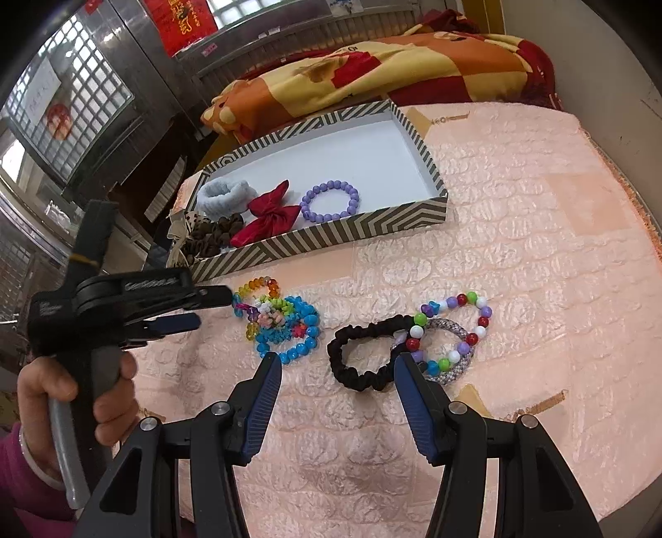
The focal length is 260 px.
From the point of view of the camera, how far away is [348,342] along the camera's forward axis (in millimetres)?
198

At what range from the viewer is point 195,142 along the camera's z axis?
0.629m

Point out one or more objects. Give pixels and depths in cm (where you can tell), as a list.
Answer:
- purple bead bracelet (329, 202)
- striped box (331, 238): 23.3 cm
- black scrunchie (359, 352): 19.2 cm
- blue bead bracelet (289, 331)
- rainbow bead bracelet (256, 286)
- multicolour bead bracelet (454, 319)

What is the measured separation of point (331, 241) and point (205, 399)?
199 millimetres

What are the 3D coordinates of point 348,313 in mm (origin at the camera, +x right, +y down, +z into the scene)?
(12, 16, 210)

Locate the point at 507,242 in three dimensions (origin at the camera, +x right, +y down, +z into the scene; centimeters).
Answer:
(16.0, -4.7, 19.3)

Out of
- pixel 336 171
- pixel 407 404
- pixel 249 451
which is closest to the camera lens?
pixel 249 451

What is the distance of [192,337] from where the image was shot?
252mm

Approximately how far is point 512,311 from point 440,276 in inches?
2.72

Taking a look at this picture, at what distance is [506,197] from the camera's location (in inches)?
8.40

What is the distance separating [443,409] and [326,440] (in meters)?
0.123

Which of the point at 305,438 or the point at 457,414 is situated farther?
the point at 305,438

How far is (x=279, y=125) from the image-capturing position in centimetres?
36.7

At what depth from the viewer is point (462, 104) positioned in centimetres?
28.0

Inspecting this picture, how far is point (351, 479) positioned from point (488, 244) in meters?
0.226

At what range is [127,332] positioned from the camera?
0.169 metres

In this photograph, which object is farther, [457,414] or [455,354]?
[455,354]

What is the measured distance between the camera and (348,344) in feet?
0.649
